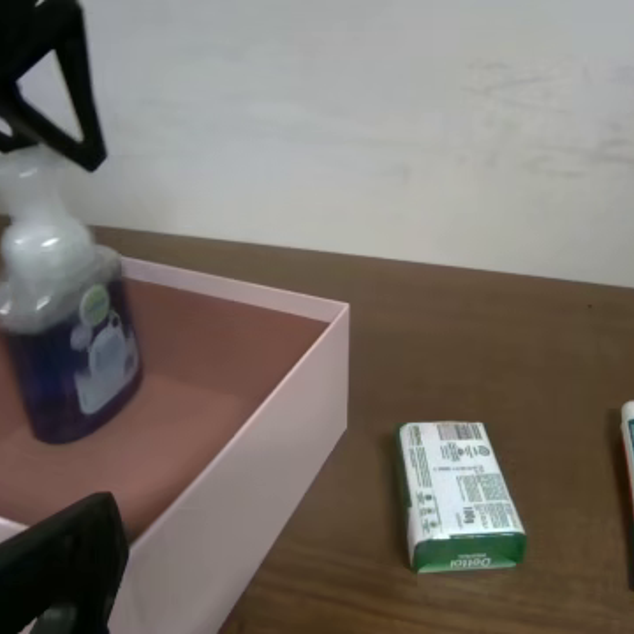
To be horizontally centred in the photo, the green-and-white carton at (464,522) would need to move left.
To reach the green-and-white carton at (464,522), the bottle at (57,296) would have to move horizontally in the image, toward the right.
The answer for where the bottle is vertically in the image relative to the green-and-white carton at (464,522) is up.
